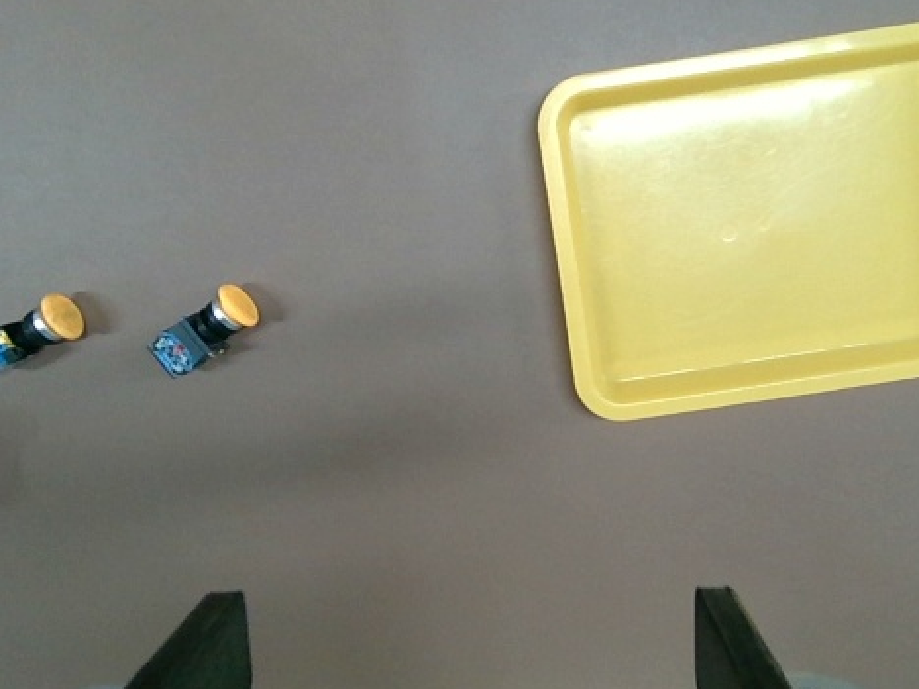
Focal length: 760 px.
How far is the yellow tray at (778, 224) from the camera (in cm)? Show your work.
Actual span: about 26.1 cm
Opposite edges: (757, 49), (808, 390)
Apparent span = sqrt((808 - 757)^2 + (390 - 49)^2) = 345 px
Depth = focal length * actual span / apparent span = 760 * 26.1 / 345 = 57.5 cm
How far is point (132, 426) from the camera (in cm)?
62.6
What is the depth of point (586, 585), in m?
0.65
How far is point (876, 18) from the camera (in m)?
0.56
